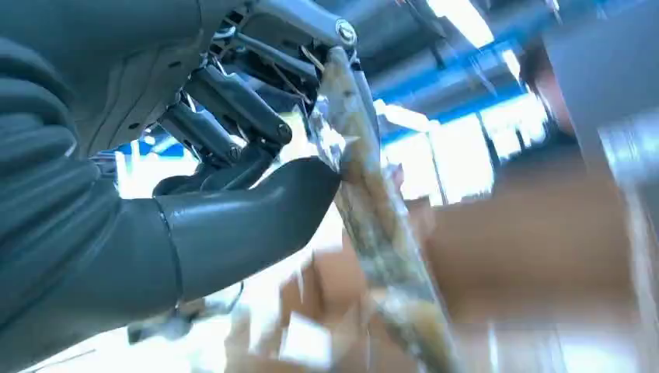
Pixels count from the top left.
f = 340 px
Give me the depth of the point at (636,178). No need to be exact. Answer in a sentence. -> The point at (636,178) appears at a camera distance of 24 cm.
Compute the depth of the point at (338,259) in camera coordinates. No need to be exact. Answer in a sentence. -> The estimated depth of the point at (338,259) from the camera is 24 cm.
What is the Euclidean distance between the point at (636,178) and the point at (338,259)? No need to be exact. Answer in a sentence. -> A string stretched from the point at (636,178) to the point at (338,259) would measure 22 cm.
